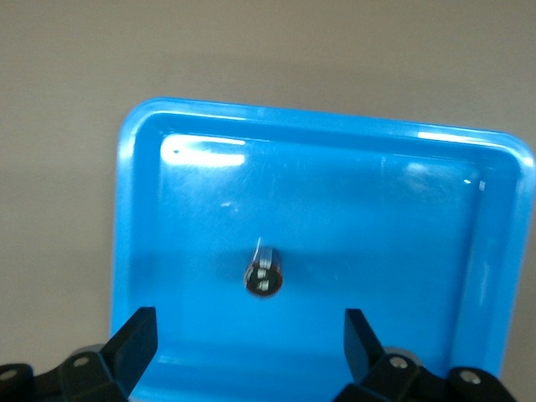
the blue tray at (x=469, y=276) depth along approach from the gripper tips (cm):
12.7
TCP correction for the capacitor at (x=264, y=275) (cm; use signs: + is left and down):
-0.5, -0.1
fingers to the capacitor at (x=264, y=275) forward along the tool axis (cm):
8.5
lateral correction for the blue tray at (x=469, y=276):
right
